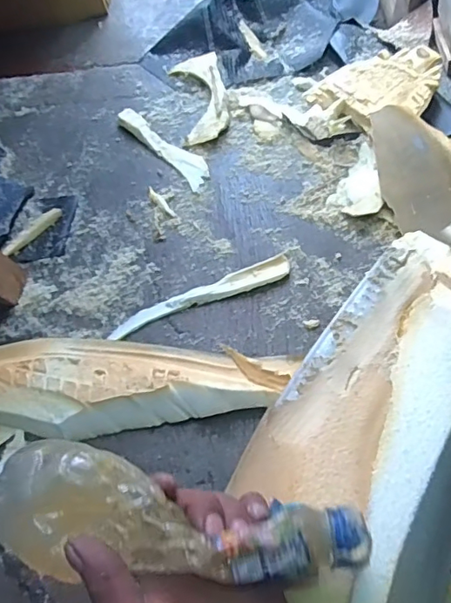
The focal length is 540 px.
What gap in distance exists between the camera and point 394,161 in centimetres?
76.2

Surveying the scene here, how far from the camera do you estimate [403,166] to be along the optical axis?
0.756 metres

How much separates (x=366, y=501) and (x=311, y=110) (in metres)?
0.688

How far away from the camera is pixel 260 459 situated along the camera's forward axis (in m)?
0.380

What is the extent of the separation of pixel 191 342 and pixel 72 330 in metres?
0.168

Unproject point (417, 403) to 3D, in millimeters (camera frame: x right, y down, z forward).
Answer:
(142, 75, 395)

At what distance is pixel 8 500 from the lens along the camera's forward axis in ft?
1.017

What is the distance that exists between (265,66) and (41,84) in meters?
0.421

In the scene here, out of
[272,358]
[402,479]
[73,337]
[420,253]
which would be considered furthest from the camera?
[73,337]

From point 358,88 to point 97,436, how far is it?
2.125 feet

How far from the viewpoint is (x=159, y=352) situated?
2.322ft

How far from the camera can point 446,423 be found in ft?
1.269

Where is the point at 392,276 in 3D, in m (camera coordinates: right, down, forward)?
(0.152, -0.023, 0.483)

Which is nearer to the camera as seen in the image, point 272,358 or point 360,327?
point 360,327

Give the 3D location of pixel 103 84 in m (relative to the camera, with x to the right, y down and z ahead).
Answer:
(-0.224, -0.400, 1.007)

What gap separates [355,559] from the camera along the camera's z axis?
292mm

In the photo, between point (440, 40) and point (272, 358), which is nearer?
point (272, 358)

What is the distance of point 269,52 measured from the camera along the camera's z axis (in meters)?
0.986

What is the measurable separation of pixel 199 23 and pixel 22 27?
1.784ft

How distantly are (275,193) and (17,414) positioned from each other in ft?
1.541

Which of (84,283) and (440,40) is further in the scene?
(440,40)

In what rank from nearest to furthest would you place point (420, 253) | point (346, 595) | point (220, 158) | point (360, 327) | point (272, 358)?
point (346, 595) < point (360, 327) < point (420, 253) < point (272, 358) < point (220, 158)

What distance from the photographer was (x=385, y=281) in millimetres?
481
